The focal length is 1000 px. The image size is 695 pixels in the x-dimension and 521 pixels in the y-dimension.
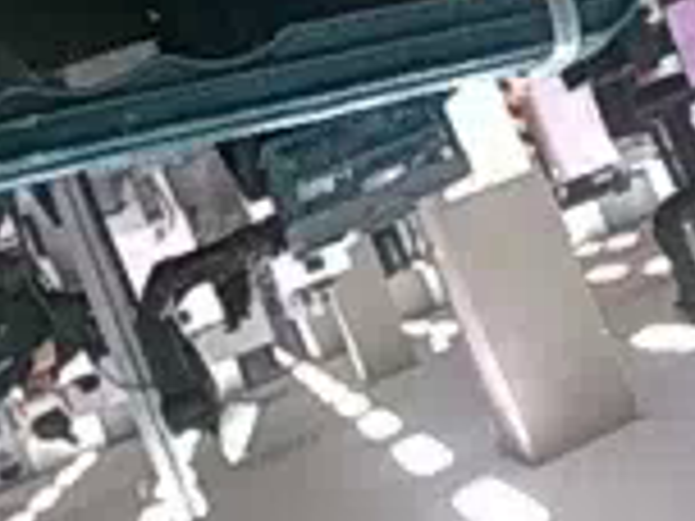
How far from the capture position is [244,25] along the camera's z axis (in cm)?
224.4

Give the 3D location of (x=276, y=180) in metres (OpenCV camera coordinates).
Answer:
(-0.161, -0.190, 2.342)

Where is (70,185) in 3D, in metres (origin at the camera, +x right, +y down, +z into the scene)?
(-0.732, -0.208, 2.728)

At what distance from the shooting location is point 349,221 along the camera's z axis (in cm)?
244.7

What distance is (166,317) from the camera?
2.77 meters

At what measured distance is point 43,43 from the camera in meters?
2.61

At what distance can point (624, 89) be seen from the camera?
207.8 centimetres

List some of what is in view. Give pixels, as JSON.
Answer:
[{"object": "teal handle", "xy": [249, 98]}]

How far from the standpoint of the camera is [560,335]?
19.897 feet

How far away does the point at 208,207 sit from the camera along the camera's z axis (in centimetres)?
667.0

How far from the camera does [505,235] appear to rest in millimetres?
6130
